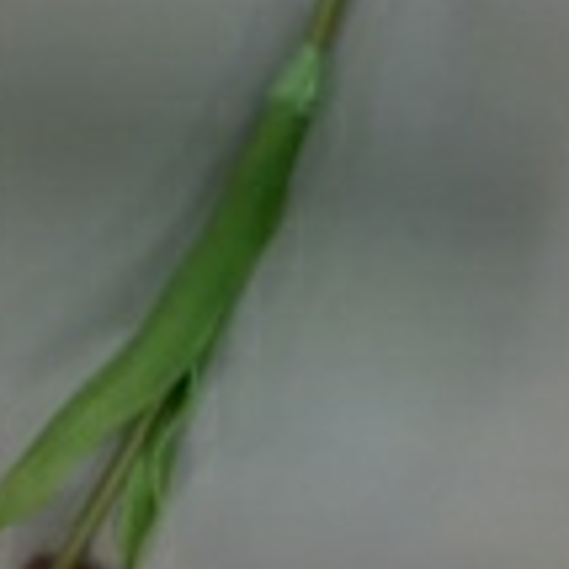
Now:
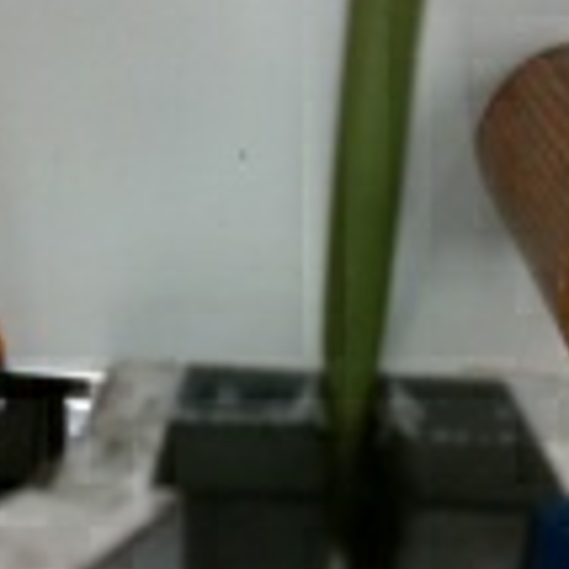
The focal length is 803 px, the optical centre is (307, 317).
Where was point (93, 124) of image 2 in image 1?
out of view
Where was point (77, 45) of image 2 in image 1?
out of view
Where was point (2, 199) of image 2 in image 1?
out of view
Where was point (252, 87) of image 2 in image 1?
out of view
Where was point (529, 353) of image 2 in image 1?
out of view
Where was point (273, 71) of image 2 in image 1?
out of view
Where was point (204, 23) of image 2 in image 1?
out of view
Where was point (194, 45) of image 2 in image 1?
out of view
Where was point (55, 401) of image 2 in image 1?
out of view
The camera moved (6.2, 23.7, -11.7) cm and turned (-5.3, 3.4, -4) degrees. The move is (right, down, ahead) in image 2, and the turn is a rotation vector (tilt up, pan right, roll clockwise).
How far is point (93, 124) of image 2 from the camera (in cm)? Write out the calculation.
Same point in image 1: out of view, so can't triangulate
Estimated depth ≈ 38.6 cm
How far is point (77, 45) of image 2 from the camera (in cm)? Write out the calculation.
Same point in image 1: out of view, so can't triangulate
Estimated depth ≈ 36.7 cm
